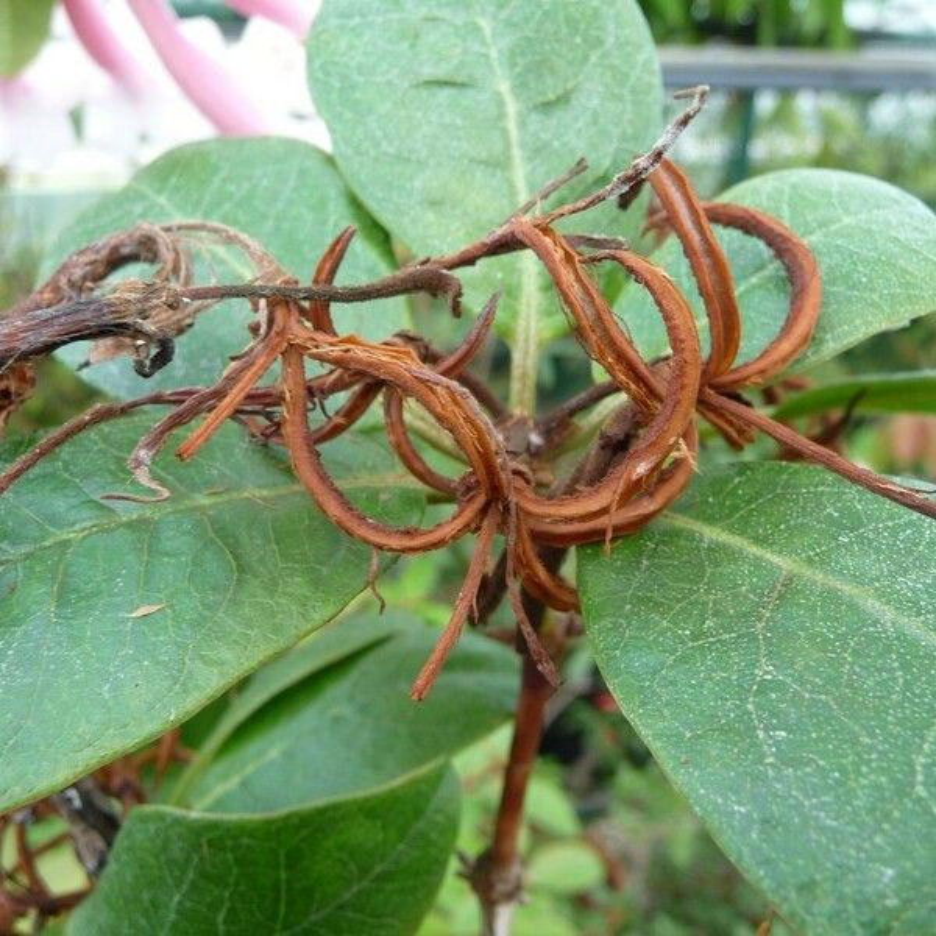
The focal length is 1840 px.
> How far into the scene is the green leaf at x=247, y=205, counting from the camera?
Around 26.0 centimetres.
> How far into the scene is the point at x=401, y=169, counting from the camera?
Around 24.5 centimetres.
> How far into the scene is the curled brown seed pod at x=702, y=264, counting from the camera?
Around 19.9 centimetres.
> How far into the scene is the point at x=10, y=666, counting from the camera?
Around 19.1 centimetres.
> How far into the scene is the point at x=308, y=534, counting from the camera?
Around 20.9 centimetres.
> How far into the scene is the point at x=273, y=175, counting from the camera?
Around 26.0 centimetres.
